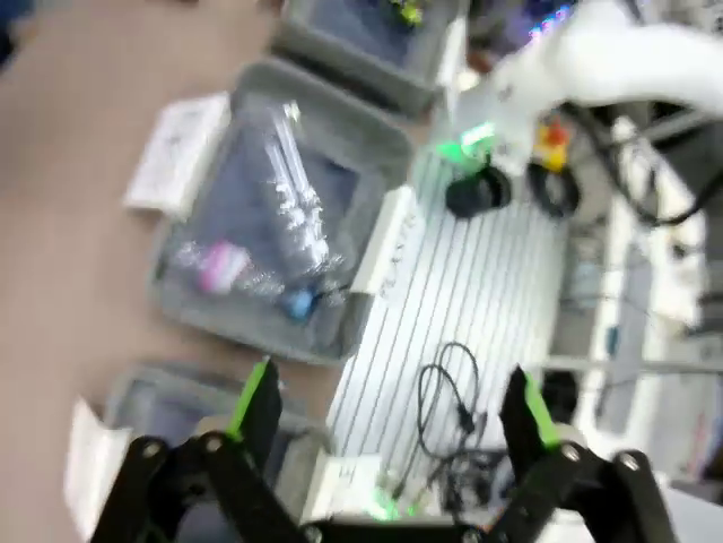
What's the spatial distance between the spot at pixel x=446, y=83 and the spot at pixel x=303, y=246 in inches?
Answer: Roughly 11.0 inches.
What is the Euclidean distance between the spot at pixel x=25, y=221 and the spot at pixel x=589, y=53 in inches?
Answer: Roughly 29.3 inches.
How far does the spot at pixel x=668, y=236 sit from the spot at pixel x=228, y=160 in inches?
Answer: Roughly 42.7 inches.
What is the depth value of the spot at pixel x=25, y=221 in inches?
Answer: Roughly 14.1 inches.
Tell me the distance from the viewpoint to the spot at pixel x=303, y=246. Give it in inches.
Answer: Roughly 19.2 inches.
How far away does the spot at pixel x=446, y=83 sit from the point where this was shot in inches?
Answer: Roughly 18.9 inches.
